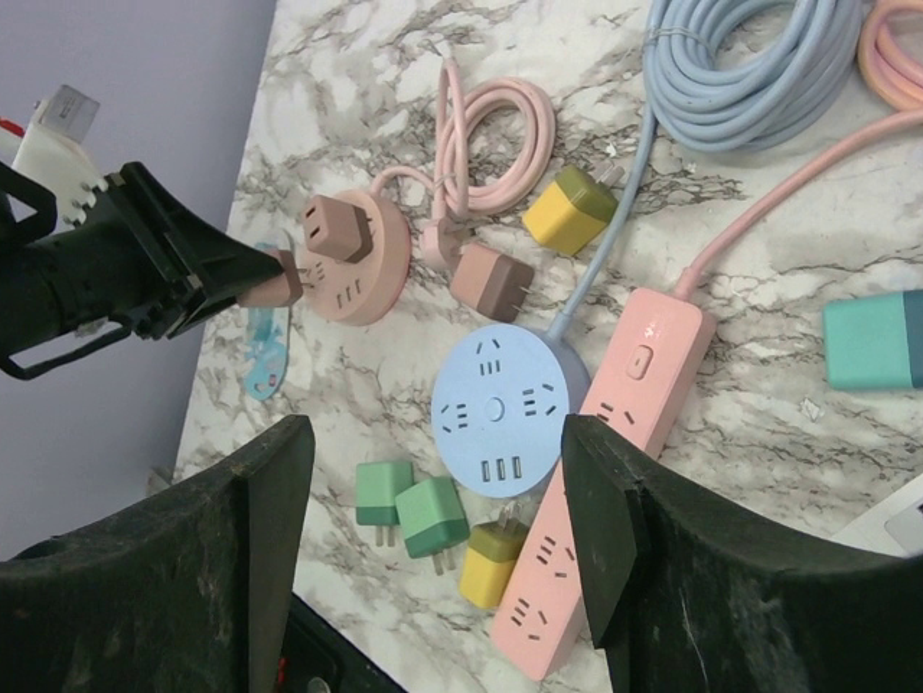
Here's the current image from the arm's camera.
Horizontally, the yellow plug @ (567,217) falls on this side of the gripper in the photo: right
To align with the gripper, the long pink power strip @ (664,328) must be shifted in the image frame to the left.
the on-screen vertical direction for getting the long pink power strip to the yellow plug is up
